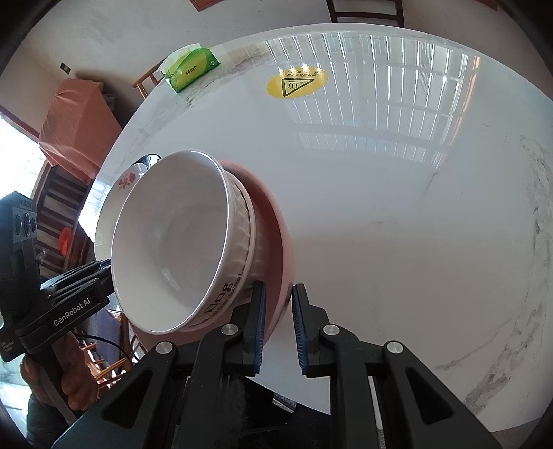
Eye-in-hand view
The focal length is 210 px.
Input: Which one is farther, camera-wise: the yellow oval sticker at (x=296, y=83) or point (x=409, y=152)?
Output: The yellow oval sticker at (x=296, y=83).
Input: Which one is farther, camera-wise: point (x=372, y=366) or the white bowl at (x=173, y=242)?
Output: The white bowl at (x=173, y=242).
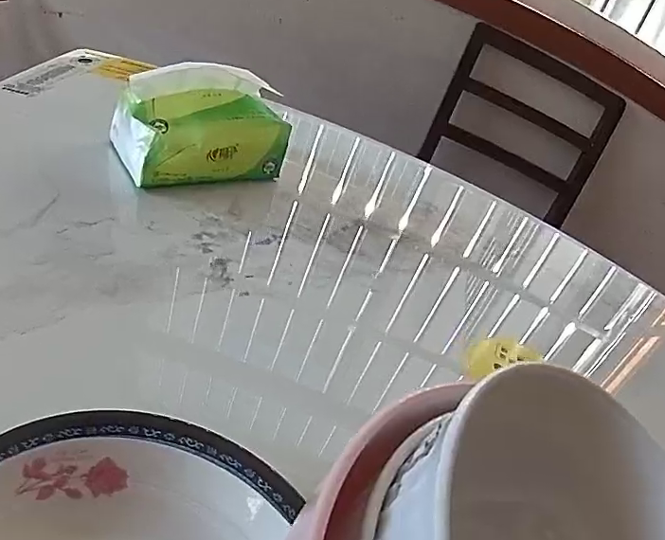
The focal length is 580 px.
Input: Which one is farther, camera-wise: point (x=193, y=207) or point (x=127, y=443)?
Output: Point (x=193, y=207).
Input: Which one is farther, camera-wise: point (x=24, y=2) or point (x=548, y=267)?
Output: Point (x=24, y=2).
